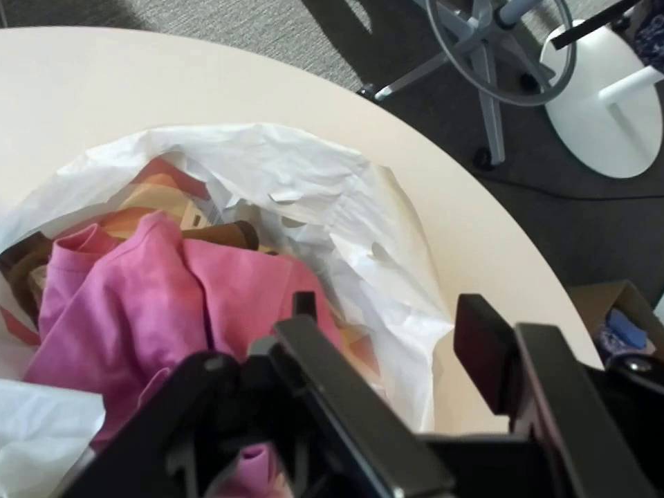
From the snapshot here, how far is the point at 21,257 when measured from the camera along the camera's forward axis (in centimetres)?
32.1

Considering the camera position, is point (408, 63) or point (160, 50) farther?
point (408, 63)

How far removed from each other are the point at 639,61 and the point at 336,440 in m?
2.334

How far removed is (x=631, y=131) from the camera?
6.211 ft

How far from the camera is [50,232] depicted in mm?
324

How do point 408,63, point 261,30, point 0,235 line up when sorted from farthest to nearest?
point 408,63
point 261,30
point 0,235

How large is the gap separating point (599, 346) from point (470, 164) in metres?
0.608

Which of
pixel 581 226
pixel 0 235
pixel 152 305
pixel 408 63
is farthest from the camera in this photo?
pixel 581 226

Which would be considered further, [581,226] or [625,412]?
[581,226]

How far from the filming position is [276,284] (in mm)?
312

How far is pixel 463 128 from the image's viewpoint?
157.0cm

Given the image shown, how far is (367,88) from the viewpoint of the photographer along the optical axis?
4.587 ft

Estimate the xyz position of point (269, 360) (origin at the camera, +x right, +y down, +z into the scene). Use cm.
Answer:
(-1.5, 2.7, 12.2)

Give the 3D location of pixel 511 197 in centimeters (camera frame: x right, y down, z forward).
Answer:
(55.3, -16.0, 161.8)

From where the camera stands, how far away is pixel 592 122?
1810 millimetres

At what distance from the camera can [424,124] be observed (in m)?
1.510

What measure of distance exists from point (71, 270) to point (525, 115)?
168.2 centimetres

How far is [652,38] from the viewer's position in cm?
92.8

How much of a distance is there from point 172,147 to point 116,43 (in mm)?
146

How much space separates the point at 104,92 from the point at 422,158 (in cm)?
31.6

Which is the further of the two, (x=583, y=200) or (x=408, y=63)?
(x=583, y=200)

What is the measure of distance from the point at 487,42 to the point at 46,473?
1.471 m

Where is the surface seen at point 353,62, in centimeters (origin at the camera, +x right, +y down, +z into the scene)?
(5.7, -52.7, 144.5)
